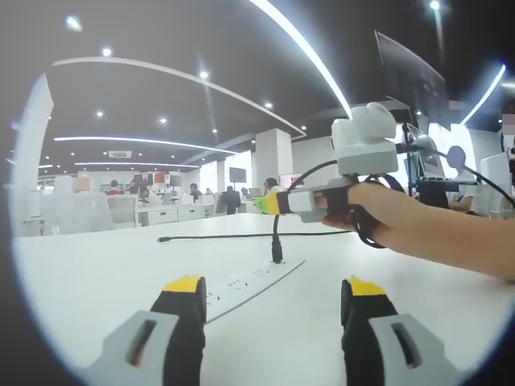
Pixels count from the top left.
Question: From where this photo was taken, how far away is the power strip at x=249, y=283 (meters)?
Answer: 0.191 meters

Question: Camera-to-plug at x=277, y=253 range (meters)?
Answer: 0.247 meters

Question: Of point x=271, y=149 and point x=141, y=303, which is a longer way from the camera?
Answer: point x=271, y=149

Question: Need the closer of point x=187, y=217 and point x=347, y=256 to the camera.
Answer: point x=347, y=256

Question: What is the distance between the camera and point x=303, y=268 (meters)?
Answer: 0.230 meters

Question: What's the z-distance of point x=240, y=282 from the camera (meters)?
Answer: 0.195 meters

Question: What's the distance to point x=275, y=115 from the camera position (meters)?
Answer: 3.535 meters

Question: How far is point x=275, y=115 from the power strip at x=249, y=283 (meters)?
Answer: 3.883 meters

